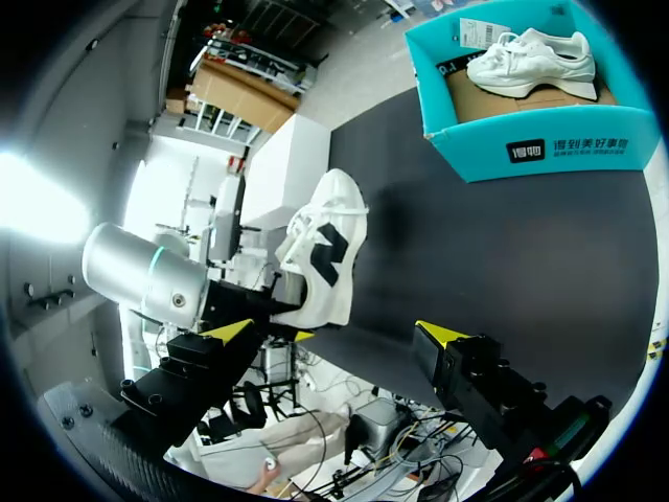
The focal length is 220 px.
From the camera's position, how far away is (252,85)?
2463mm

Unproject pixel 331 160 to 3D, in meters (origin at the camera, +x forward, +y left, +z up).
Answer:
(0.645, 0.010, 0.263)

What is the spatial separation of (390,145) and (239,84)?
3.19 meters

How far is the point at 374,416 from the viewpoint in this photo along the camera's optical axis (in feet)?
2.92

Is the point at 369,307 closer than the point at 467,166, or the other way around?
the point at 467,166

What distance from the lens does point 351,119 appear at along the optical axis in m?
0.60

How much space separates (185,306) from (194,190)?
4756mm

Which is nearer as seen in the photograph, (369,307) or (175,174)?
(369,307)

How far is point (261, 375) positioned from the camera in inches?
72.03

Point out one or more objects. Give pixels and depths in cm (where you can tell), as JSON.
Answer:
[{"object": "shoe", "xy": [326, 246], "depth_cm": 35.0}, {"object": "paper tag", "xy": [483, 35]}]

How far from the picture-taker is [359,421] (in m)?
0.91

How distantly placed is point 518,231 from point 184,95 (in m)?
5.16

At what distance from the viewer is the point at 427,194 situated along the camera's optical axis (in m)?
0.39

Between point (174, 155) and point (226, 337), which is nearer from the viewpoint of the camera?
point (226, 337)

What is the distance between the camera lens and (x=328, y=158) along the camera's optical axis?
654 millimetres

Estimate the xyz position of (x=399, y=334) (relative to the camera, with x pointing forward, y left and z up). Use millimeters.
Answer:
(393, -126, -171)

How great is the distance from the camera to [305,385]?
1.82 meters

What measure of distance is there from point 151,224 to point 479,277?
4950 millimetres
